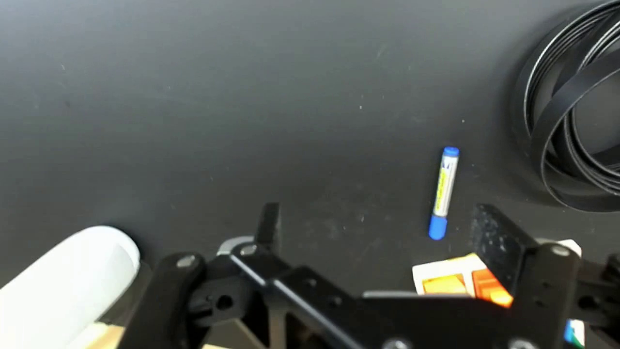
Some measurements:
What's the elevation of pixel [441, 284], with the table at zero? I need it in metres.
About 0.022 m
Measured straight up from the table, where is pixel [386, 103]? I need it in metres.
About 0.000 m
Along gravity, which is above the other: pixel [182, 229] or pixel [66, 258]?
Pixel [66, 258]
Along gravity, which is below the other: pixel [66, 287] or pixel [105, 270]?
Pixel [105, 270]
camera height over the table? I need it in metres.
About 0.424 m
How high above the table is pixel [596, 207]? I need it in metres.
About 0.037 m
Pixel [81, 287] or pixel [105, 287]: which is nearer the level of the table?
Pixel [105, 287]
